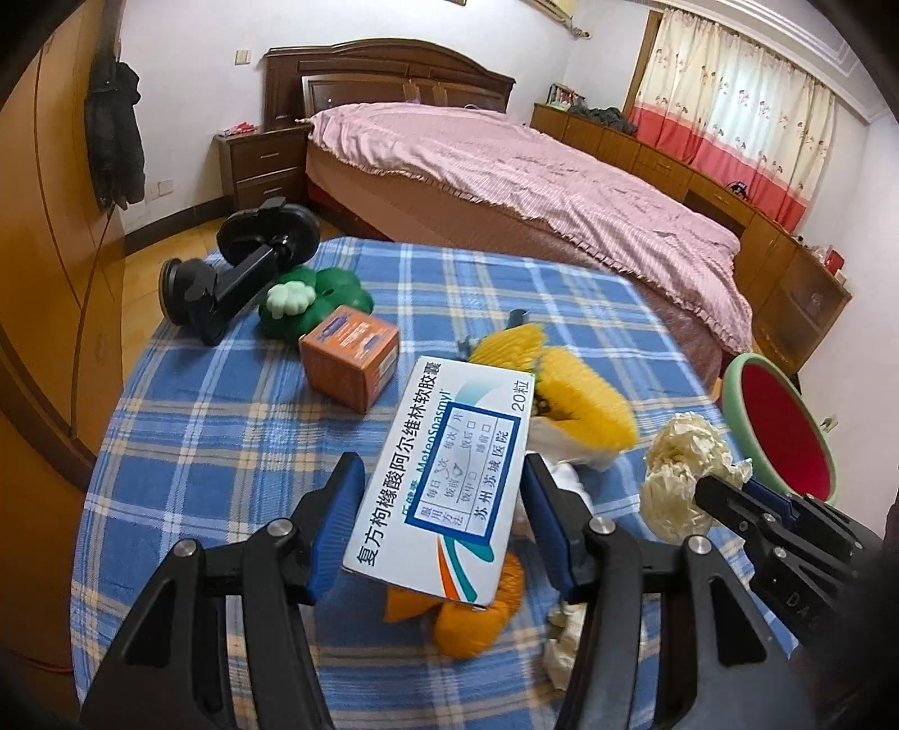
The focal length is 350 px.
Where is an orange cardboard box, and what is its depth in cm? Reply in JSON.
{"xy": [348, 356], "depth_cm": 19.6}
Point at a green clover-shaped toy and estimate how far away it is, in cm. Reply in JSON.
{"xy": [295, 305], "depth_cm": 23.0}
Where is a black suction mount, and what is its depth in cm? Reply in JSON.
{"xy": [269, 239], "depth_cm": 28.2}
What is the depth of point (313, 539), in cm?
7.0
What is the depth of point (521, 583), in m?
0.146
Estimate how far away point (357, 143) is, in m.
1.185
